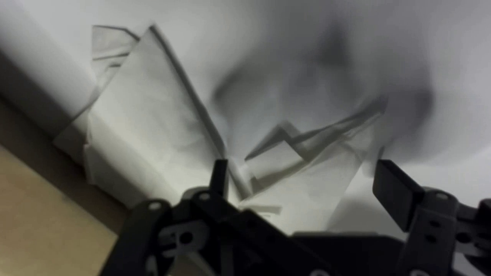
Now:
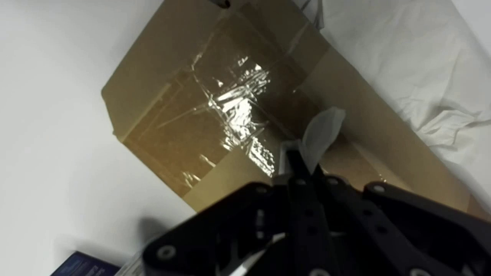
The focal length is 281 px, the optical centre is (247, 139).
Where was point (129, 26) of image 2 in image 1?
out of view
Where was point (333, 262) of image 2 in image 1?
on the gripper
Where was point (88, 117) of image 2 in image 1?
out of view
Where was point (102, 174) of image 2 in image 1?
out of view
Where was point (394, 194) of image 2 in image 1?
on the gripper
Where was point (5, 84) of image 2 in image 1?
out of view
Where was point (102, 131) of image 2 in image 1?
out of view
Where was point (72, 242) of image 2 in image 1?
out of view
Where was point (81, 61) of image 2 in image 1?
out of view
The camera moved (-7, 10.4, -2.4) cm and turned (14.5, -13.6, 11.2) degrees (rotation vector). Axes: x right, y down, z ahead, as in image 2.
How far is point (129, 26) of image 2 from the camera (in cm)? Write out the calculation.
Same point in image 1: out of view, so can't triangulate
Estimated depth: about 20.4 cm
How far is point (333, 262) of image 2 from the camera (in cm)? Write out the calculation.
Same point in image 1: it moves with the camera, so can't triangulate
Estimated depth: about 7.3 cm
